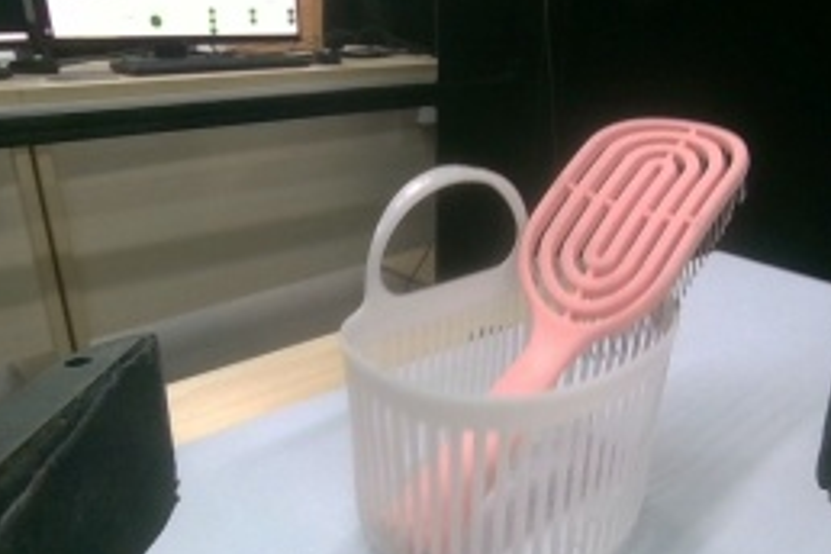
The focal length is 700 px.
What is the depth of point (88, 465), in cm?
7.2
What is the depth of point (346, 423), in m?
0.362
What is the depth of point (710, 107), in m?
1.141
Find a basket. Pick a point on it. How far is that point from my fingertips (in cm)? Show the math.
Where the fingertips would meet: pixel (489, 355), depth: about 11.2 cm
Basket: pixel (507, 529), depth: about 23.5 cm
Forward = object depth - fingertip depth = 23.5 - 11.2 = 12.3 cm
Right of the fingertips: about 1.8 cm
Down from the fingertips: about 6.6 cm
Distance = sqrt(forward^2 + right^2 + down^2) = sqrt(12.3^2 + 1.8^2 + 6.6^2) = 14.1 cm
